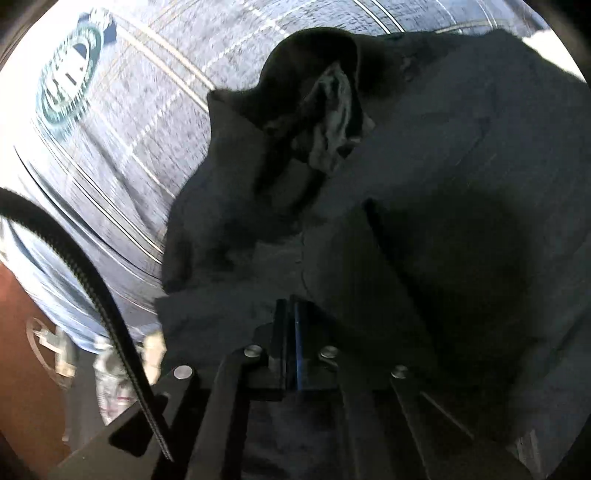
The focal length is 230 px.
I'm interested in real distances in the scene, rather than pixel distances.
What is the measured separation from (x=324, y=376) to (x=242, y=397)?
0.100 ft

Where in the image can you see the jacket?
(425, 206)

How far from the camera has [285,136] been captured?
0.552 feet

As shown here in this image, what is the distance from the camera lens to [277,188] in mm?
179

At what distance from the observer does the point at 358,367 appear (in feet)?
0.236

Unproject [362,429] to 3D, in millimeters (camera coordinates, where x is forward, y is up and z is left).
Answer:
(45, -50, -20)

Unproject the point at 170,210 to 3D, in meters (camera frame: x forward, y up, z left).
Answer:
(0.195, 0.036, 0.115)

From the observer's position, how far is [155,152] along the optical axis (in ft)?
0.532

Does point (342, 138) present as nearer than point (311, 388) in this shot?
No

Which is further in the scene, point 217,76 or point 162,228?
point 162,228

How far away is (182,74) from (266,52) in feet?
0.232

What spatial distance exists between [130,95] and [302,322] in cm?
22.7

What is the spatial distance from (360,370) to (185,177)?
7.56 inches

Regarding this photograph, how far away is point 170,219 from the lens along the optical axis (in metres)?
0.200

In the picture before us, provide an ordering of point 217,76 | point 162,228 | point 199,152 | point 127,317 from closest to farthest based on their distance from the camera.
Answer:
point 217,76
point 199,152
point 162,228
point 127,317

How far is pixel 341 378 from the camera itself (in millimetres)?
67

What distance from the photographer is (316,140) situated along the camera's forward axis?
6.88 inches

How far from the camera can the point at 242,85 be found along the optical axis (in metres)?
0.143
